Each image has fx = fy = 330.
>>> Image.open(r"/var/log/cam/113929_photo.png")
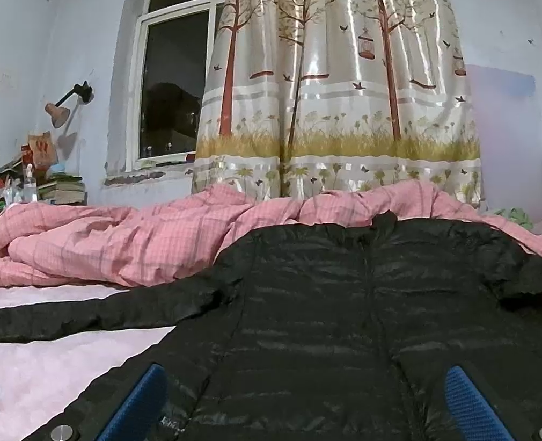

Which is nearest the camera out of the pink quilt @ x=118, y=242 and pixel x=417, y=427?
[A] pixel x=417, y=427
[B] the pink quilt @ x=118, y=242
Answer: A
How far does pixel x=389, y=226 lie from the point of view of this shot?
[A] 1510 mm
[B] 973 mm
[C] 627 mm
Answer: C
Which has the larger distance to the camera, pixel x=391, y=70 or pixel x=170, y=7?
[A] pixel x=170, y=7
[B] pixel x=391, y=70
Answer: A
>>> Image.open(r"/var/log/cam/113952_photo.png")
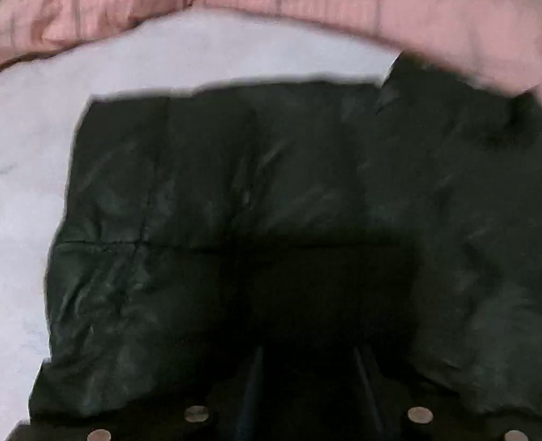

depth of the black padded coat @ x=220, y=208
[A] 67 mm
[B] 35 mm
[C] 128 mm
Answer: C
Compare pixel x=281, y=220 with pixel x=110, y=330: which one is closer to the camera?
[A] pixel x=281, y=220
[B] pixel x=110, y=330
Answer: B
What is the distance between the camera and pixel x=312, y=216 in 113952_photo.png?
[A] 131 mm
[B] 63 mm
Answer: A
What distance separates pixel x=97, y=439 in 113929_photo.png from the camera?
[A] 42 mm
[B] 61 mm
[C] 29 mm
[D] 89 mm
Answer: B
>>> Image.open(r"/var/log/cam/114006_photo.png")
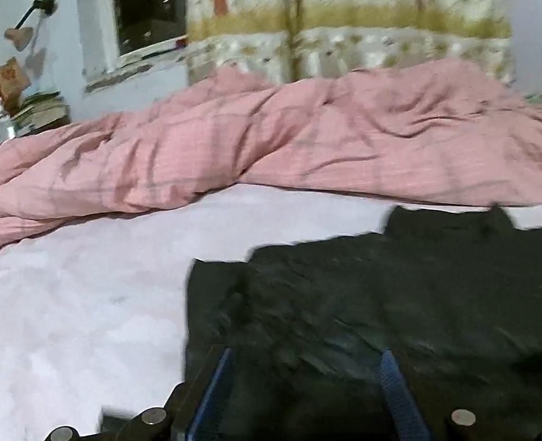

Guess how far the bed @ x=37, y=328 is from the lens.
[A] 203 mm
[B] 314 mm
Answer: B
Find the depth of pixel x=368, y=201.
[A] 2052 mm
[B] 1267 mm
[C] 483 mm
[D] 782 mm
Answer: C
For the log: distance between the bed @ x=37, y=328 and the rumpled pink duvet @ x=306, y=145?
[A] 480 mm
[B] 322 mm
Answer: A
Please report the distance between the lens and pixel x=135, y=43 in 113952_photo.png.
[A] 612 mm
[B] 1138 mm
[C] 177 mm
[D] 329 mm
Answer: D
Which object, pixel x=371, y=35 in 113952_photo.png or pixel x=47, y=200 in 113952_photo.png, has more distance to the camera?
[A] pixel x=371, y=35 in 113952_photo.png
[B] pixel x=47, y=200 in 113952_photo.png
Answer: A
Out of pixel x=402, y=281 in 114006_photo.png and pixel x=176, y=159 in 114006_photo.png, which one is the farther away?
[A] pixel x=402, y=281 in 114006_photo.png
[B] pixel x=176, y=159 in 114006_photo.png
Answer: B
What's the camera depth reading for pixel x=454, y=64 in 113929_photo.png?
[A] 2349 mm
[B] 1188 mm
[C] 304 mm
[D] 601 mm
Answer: B
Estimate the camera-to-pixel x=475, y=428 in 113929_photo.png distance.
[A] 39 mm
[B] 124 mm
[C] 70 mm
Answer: C
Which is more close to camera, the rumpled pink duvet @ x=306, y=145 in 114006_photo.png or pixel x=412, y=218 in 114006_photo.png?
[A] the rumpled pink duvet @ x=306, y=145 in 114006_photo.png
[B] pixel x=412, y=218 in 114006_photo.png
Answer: B
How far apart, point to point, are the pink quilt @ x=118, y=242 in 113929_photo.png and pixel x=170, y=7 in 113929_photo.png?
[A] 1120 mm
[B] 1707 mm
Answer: B
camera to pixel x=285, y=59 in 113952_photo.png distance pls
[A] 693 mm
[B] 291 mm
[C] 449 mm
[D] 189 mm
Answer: B
